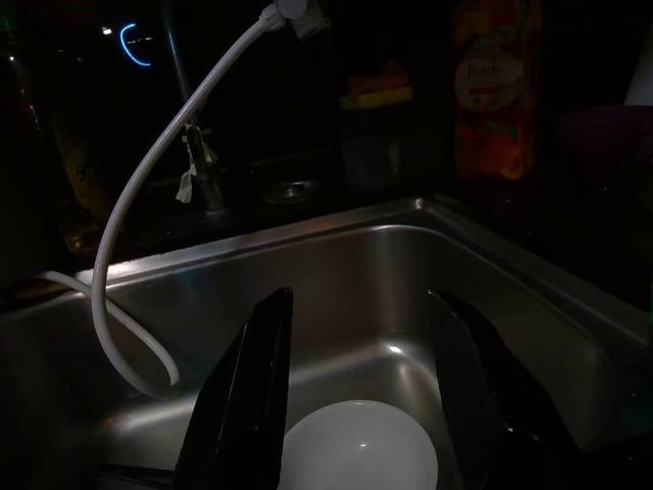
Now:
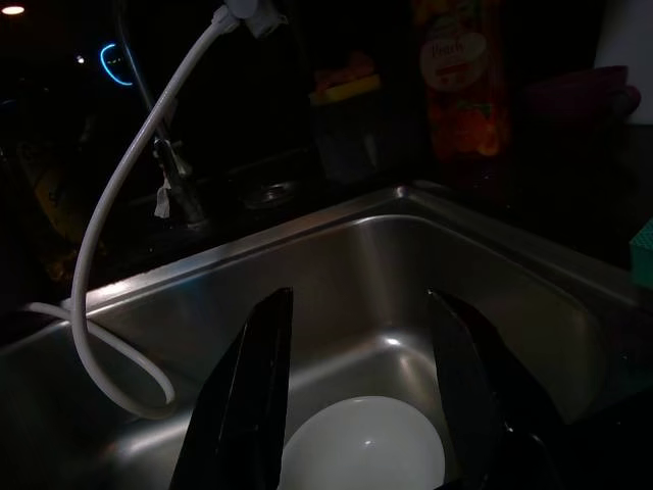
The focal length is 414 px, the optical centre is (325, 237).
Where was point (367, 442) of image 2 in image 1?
[362, 445]
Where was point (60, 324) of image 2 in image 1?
[75, 294]
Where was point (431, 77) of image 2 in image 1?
[463, 95]
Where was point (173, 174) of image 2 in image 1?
[201, 161]
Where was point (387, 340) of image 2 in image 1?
[388, 347]
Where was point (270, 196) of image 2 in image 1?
[291, 193]
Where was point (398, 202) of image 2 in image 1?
[415, 214]
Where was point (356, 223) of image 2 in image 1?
[372, 229]
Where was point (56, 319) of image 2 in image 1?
[70, 289]
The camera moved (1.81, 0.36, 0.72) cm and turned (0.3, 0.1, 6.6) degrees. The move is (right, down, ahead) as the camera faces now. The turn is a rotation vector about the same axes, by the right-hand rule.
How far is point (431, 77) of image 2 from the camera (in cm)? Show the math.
Match in image 1: (463, 95)
Lens distortion: small
Corrected for the turn = (463, 95) rotated by (-0.3, -0.1, -6.6) degrees = (445, 83)
Shift in x = 445 - 431 = 14 px
Pixels from centre = 445 - 325 = 120 px
Depth = (focal length * move right - pixels from centre * move ahead) / shift = (414 * 1.81 - 120 * 0.72) / 14 = (749.34 - 86.4) / 14 = 662.94 / 14 = 47.4 cm
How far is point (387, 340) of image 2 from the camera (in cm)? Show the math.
Match in image 1: (388, 347)
Lens distortion: small
Corrected for the turn = (388, 347) rotated by (-0.3, -0.1, -6.6) degrees = (400, 341)
Shift in x = 400 - 387 = 13 px
Pixels from centre = 400 - 325 = 75 px
Depth = (focal length * move right - pixels from centre * move ahead) / shift = (414 * 1.81 - 75 * 0.72) / 13 = (749.34 - 54) / 13 = 695.34 / 13 = 53.5 cm
